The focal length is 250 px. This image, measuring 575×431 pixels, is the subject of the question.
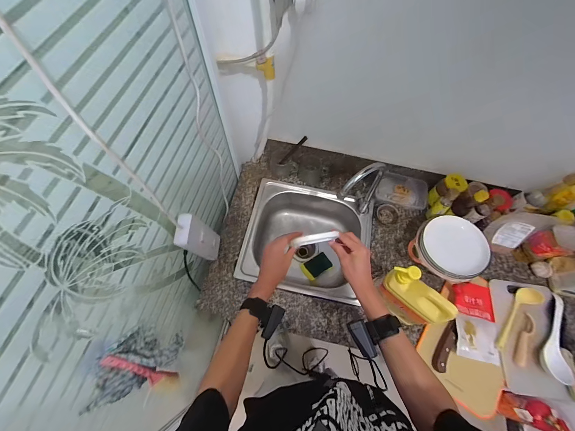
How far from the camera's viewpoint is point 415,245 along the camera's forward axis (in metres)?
0.75

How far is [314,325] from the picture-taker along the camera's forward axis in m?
0.71

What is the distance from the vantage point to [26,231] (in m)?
0.27

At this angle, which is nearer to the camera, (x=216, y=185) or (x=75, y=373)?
(x=75, y=373)

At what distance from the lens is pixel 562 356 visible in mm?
695

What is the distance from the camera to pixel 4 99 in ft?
0.76

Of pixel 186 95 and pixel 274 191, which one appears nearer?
pixel 186 95

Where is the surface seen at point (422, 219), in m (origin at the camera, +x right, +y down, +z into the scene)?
(0.466, 0.015, 0.860)

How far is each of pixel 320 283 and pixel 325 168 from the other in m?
0.40

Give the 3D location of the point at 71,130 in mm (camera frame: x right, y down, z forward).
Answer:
(-256, -101, 295)

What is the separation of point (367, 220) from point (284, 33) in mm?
585

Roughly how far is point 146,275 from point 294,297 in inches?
15.93

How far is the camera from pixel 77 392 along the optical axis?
1.310 ft

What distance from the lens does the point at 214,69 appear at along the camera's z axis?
1.901ft

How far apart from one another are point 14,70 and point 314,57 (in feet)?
2.49

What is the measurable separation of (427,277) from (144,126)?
85.1 cm

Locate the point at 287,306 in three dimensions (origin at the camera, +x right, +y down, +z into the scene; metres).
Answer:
(0.001, 0.268, 0.730)

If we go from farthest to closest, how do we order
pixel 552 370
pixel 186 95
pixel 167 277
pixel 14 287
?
pixel 552 370 > pixel 167 277 > pixel 186 95 > pixel 14 287

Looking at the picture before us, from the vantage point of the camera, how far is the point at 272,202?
0.93 metres

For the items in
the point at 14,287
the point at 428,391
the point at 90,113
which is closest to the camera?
the point at 14,287

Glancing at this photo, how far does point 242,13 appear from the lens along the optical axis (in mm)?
530

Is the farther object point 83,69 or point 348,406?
point 348,406

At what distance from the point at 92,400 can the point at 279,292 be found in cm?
45.1
